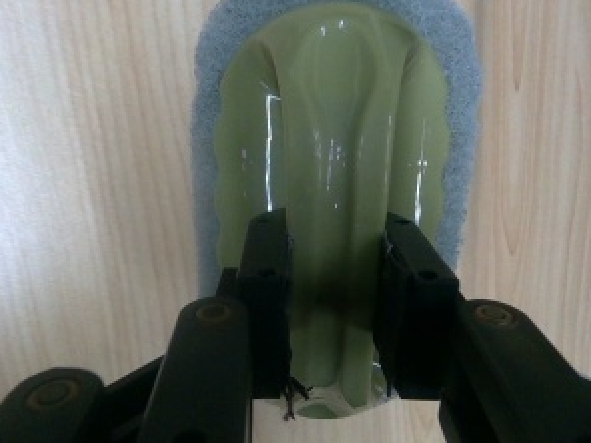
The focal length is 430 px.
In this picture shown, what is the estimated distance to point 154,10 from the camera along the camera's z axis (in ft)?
0.555

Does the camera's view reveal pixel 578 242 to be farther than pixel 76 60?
Yes

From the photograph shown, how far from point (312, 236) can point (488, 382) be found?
4.5cm

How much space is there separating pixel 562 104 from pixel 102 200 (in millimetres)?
259

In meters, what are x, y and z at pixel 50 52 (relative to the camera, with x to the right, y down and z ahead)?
(-0.091, -0.063, 0.158)

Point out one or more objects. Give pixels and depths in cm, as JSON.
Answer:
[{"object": "brush", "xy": [332, 158], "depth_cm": 9.2}]

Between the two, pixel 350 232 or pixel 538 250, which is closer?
pixel 350 232

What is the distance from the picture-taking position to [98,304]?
182 millimetres

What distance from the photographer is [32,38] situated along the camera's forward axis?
15.6cm

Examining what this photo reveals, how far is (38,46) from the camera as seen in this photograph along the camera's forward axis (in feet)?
0.514

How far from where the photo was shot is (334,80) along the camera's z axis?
9.2cm

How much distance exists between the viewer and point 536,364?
0.200 ft

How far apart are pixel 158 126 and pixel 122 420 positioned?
0.137 meters

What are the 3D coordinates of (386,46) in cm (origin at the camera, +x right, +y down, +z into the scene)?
(1.9, -3.8, 9.4)

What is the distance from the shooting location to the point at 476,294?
0.265 metres

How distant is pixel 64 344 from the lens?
18.0cm

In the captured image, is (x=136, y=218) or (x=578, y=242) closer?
(x=136, y=218)

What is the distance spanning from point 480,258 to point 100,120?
217 mm
